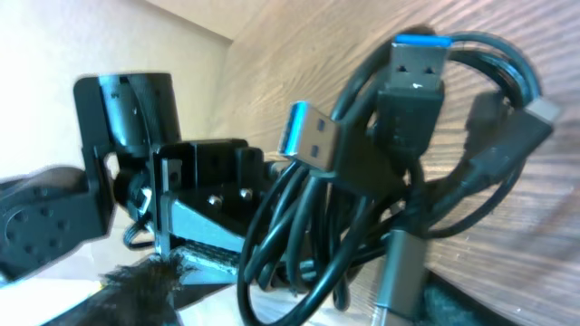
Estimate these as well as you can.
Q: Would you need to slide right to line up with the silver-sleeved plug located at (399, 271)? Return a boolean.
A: True
